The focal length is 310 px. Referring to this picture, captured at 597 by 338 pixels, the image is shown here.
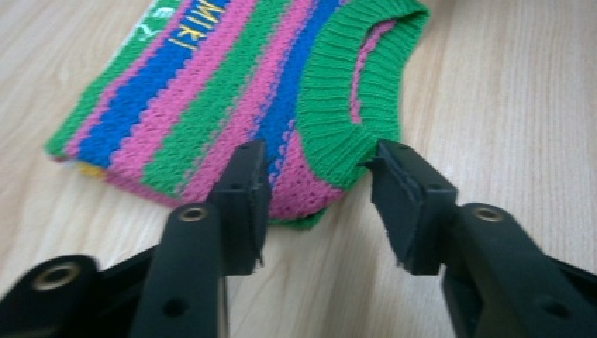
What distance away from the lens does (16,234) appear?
12.8cm

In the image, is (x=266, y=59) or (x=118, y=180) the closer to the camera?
(x=118, y=180)

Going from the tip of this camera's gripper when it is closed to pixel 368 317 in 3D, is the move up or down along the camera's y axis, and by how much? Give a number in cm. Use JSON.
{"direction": "down", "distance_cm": 4.5}

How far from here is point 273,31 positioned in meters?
0.146

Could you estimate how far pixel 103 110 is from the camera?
0.369 feet

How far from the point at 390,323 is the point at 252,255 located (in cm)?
5.9

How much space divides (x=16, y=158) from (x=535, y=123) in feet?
0.796

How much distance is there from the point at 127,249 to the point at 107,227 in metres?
0.015

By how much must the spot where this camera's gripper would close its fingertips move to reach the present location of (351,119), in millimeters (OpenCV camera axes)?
(11, -26, 9)

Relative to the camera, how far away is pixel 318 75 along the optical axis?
0.425 ft

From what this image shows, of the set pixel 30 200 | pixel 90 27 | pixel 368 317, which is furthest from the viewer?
pixel 90 27

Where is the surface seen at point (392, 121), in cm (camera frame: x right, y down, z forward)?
(3.9, -1.9, 12.5)

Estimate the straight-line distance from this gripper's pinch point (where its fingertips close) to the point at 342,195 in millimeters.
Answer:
9

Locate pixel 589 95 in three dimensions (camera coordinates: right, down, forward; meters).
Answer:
(0.136, -0.034, 0.141)

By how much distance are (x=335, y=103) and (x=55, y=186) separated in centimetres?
13.0

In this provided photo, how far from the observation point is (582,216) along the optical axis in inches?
4.61

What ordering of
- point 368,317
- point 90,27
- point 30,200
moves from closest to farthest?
point 368,317, point 30,200, point 90,27

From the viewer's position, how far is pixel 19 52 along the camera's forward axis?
0.178 metres

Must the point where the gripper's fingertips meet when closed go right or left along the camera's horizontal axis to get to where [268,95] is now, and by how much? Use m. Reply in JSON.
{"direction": "left", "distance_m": 0.023}

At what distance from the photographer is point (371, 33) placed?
0.491 feet

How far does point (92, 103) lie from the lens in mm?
113

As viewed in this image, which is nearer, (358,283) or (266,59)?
(358,283)

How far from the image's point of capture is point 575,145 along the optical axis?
130mm

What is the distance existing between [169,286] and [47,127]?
0.491 ft

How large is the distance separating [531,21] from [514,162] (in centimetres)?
9.1

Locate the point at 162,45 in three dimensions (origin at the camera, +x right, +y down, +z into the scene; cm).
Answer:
(-5.9, -5.4, 13.3)

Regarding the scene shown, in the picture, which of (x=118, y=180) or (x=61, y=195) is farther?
(x=61, y=195)
